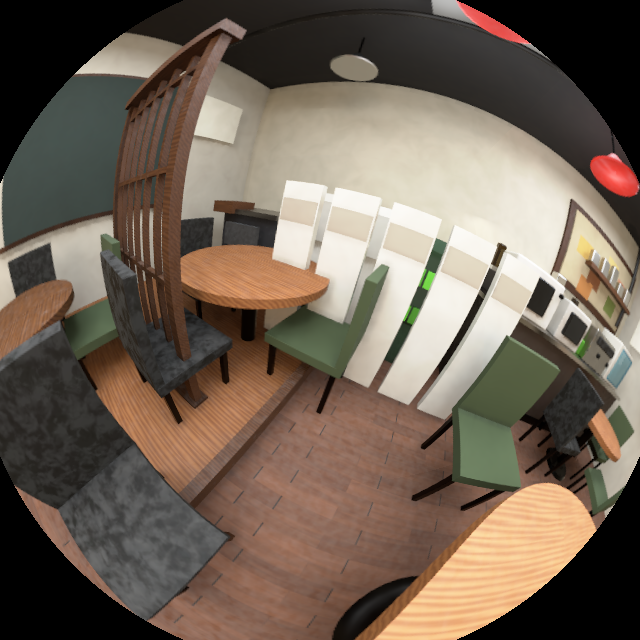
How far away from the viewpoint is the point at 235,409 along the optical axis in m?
1.038

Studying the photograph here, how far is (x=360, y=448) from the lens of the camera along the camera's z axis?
1.101m

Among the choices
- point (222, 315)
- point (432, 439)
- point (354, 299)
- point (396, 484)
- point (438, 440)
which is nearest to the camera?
point (396, 484)

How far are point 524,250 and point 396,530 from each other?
2974 mm

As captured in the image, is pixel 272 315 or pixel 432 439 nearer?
pixel 432 439

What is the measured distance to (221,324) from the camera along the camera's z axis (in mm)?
1655

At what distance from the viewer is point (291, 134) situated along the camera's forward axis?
216.3cm

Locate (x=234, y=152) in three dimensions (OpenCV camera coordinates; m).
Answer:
(-1.270, -2.489, 2.230)

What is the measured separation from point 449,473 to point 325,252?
172.1 centimetres

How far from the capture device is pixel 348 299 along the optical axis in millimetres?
1341

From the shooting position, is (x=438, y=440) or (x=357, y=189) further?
(x=357, y=189)

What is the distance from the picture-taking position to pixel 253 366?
4.455 ft

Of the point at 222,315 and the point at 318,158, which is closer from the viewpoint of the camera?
the point at 222,315

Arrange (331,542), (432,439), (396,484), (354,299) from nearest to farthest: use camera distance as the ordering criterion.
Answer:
1. (331,542)
2. (396,484)
3. (432,439)
4. (354,299)

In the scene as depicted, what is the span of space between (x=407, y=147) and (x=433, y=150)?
315 mm

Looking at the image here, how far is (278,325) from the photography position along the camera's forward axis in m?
1.244

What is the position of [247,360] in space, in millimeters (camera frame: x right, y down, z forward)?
(-508, 284, 1390)

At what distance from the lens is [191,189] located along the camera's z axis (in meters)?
2.007

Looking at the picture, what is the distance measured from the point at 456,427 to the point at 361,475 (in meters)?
0.584

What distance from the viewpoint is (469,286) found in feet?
3.200

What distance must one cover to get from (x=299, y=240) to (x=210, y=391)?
111.1 cm

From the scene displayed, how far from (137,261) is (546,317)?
9.959 feet

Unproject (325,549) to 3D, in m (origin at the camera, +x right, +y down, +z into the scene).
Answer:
(0.025, 1.059, 0.546)
